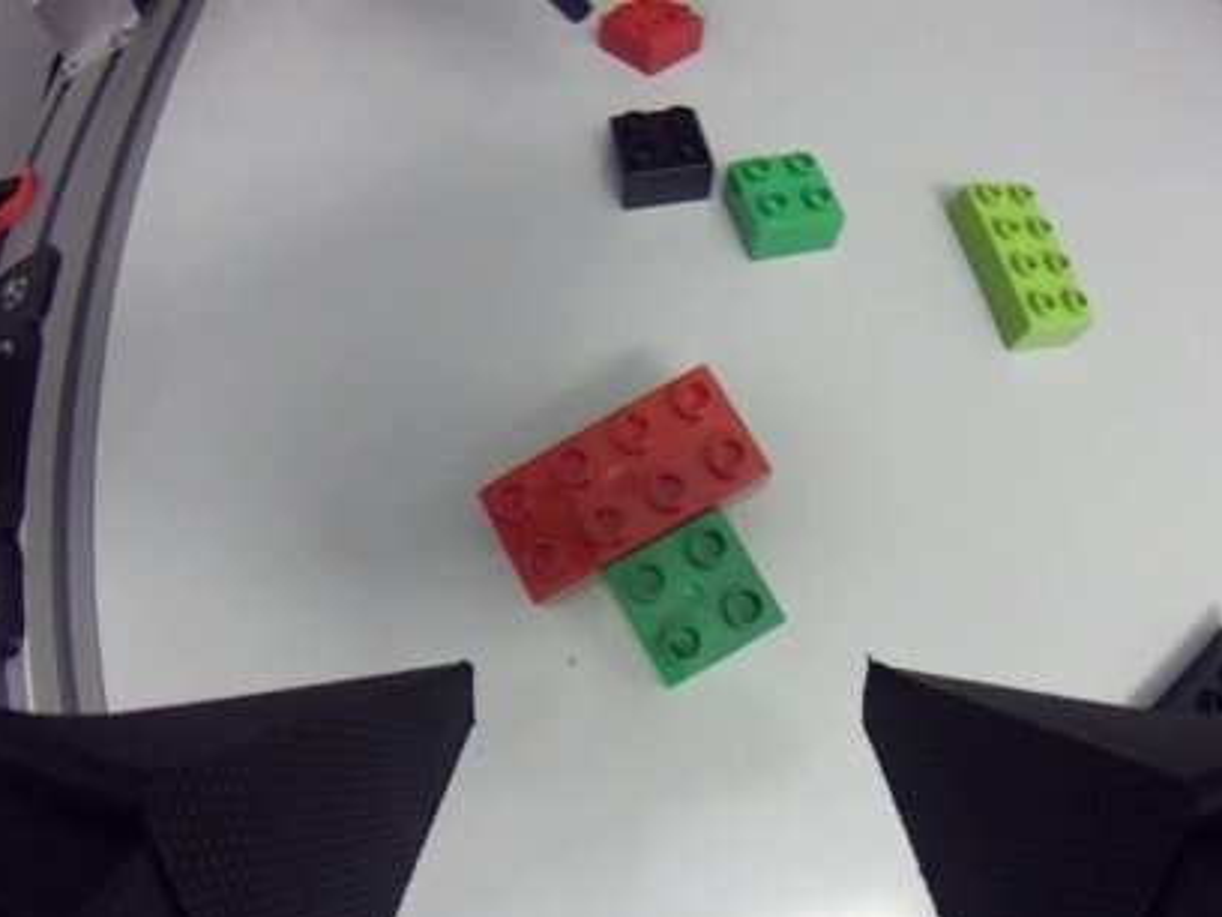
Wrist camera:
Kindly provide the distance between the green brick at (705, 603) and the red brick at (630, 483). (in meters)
0.033 m.
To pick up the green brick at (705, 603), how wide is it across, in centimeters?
3.2 cm.
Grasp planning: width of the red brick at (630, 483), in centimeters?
3.0 cm.
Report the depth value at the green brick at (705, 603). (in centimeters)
15.5 cm.
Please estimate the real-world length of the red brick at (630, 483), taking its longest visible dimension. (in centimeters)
6.2 cm.
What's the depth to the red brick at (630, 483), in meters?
0.158 m.
